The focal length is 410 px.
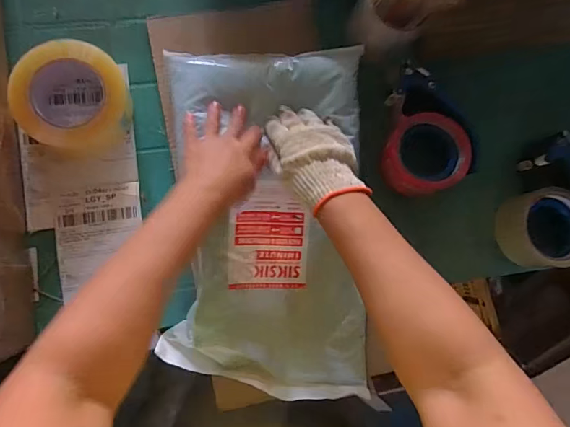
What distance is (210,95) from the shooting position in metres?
0.469

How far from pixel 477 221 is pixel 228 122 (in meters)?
0.346

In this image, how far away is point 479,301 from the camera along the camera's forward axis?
0.972 meters

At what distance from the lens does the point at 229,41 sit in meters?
0.549

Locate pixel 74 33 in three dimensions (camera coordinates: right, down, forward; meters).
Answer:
(-0.267, -0.229, 0.498)

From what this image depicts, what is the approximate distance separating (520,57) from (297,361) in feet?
1.682

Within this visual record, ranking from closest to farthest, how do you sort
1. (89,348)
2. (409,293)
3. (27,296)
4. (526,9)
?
(89,348)
(409,293)
(27,296)
(526,9)

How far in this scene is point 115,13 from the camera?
51.7 centimetres

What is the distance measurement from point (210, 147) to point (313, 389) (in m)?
0.297

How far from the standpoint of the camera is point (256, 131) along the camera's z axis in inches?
18.41

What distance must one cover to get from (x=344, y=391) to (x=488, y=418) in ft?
0.760

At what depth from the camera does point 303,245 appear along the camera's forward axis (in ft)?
1.588

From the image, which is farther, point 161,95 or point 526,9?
point 526,9

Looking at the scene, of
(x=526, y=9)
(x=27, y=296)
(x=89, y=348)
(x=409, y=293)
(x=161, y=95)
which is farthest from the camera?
(x=526, y=9)

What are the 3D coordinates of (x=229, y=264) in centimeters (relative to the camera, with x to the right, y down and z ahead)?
(-6.5, 5.8, 46.3)

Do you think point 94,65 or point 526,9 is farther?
point 526,9

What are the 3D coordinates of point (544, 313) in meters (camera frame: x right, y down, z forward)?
(0.658, 0.255, 1.082)

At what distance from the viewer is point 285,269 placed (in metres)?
0.484

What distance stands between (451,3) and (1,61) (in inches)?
20.39

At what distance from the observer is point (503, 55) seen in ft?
1.982

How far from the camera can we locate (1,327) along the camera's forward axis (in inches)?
15.13

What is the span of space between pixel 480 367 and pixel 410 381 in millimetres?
56

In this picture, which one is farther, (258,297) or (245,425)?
(245,425)
